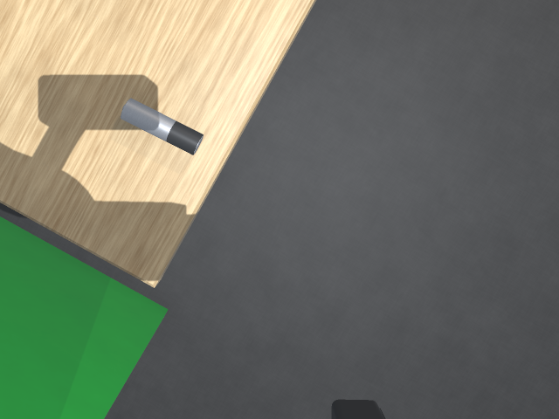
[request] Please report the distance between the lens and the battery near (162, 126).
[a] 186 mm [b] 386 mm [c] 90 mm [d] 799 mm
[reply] [b]
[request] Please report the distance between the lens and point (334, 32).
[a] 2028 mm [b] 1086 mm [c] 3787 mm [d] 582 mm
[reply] [b]
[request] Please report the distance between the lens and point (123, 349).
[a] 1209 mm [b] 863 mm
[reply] [b]
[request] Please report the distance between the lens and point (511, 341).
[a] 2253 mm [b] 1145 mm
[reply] [b]
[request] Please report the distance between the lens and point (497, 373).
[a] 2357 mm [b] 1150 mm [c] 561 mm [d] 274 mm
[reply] [b]
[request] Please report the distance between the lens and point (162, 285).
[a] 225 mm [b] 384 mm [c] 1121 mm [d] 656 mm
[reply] [c]
